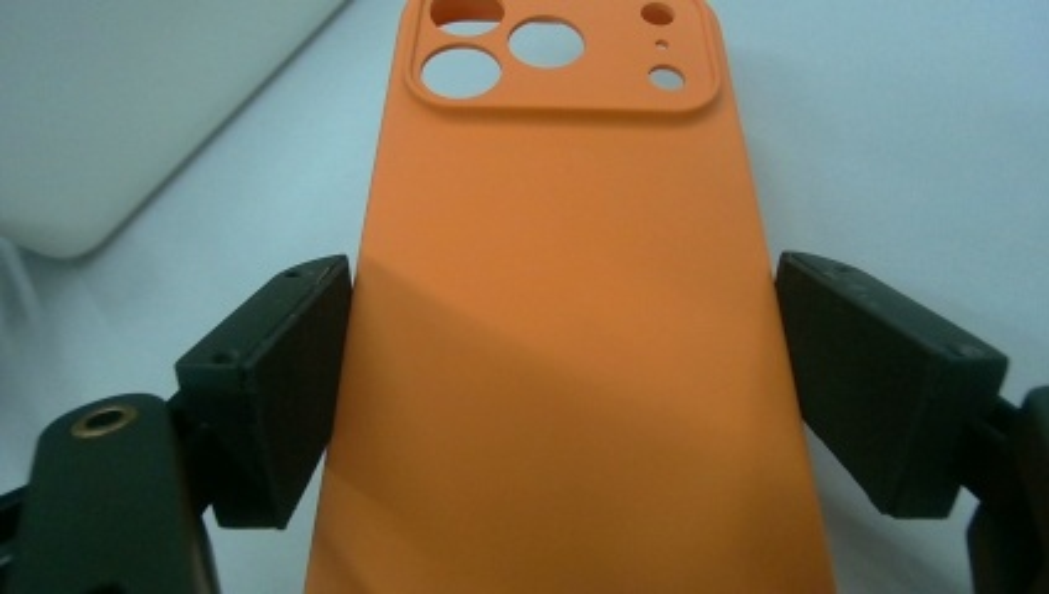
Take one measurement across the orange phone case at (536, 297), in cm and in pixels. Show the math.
Real size ≈ 6.6 cm
Edges: (355, 297), (773, 297)
Size in the image = 773 - 355 = 418 px
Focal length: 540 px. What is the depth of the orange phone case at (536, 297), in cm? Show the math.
Depth = focal length · real size / size in the image = 540 · 6.6 / 418 = 8.5 cm
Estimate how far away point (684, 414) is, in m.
0.077
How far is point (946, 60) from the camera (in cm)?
13.8
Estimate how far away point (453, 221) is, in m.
0.090
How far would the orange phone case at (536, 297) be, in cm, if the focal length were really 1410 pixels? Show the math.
Depth = focal length · real size / size in the image = 1410 · 6.6 / 418 = 22.3 cm
